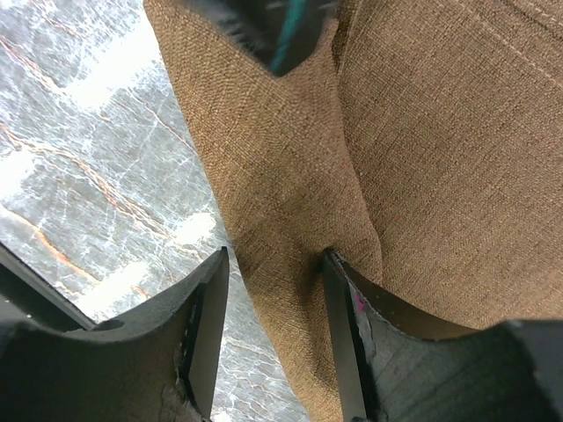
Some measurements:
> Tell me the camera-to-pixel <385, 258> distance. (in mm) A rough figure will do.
159
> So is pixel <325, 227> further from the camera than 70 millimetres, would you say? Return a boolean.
True
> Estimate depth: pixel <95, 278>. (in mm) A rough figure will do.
165
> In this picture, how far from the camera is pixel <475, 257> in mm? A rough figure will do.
159
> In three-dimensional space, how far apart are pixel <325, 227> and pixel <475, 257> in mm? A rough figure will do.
80
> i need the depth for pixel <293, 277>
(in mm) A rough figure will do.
137
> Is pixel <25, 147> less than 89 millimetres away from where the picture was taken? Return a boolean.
False
